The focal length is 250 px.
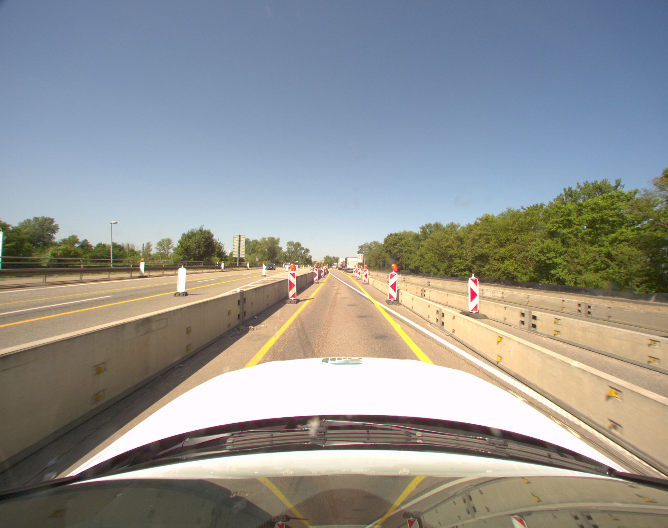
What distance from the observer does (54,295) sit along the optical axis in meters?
10.0

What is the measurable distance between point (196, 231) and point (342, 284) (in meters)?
33.7

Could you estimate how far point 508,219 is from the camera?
2680 centimetres

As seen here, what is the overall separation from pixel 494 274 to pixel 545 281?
6.09 m

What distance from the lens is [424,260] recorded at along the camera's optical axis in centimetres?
4718

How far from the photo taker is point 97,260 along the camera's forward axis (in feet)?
53.2

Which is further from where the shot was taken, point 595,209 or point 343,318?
point 595,209

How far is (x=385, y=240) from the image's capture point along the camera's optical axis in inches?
2655

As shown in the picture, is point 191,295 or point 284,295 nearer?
point 284,295

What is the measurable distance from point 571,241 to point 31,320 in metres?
31.6

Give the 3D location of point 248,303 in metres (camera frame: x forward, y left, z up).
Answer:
(6.70, 2.42, -1.10)

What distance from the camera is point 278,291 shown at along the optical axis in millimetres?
9837

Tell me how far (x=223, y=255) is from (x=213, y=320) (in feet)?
176

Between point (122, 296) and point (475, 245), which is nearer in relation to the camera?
point (122, 296)

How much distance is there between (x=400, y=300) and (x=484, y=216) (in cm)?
2974

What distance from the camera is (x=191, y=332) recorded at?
409 cm

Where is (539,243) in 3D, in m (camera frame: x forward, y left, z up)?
(21.22, -17.03, 1.61)

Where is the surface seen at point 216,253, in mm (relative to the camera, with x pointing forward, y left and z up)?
(52157, 25583, 1867)

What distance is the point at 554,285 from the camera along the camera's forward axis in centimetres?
1968

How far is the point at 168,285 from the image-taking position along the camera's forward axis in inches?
603

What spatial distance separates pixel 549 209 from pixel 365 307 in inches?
1178

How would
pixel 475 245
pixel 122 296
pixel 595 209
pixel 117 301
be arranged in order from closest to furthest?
1. pixel 117 301
2. pixel 122 296
3. pixel 595 209
4. pixel 475 245

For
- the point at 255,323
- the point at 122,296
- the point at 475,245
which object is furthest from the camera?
the point at 475,245
